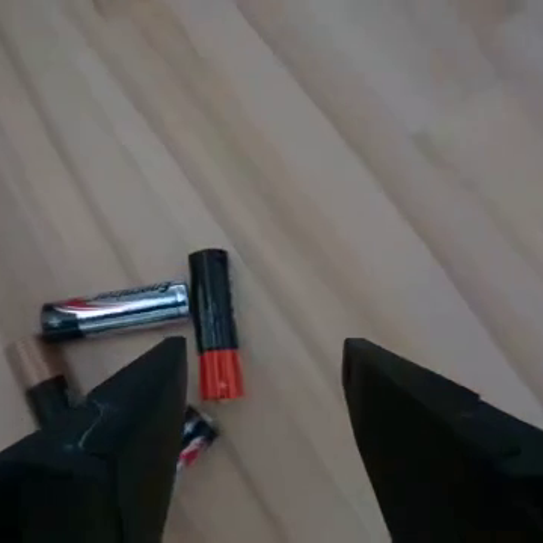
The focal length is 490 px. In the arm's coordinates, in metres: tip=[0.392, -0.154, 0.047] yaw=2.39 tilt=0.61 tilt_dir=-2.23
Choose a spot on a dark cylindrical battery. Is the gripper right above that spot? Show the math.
Dark cylindrical battery: at (217, 341)
Spot straight below the gripper: (261, 371)
Gap right in the picture ≈ -0.014 m
Gap up in the picture ≈ 0.009 m
Picture right, in the arm's axes = (cos(yaw), sin(yaw)) = (cos(2.39), sin(2.39)) = (-0.731, 0.683)
Picture up, in the arm's axes = (-sin(yaw), cos(yaw)) = (-0.683, -0.731)
Move = gap right · picture right + gap up · picture up = -0.014 · (-0.731, 0.683) + 0.009 · (-0.683, -0.731) = (0.004, -0.016) m
New position = tip + move = (0.392, -0.154) + (0.004, -0.016) = (0.396, -0.170) m
Length of the move = √(0.004² + (-0.016)²) = 0.016 m
Lined up (within 0.02 m)? 0.016 < 0.02, so yes
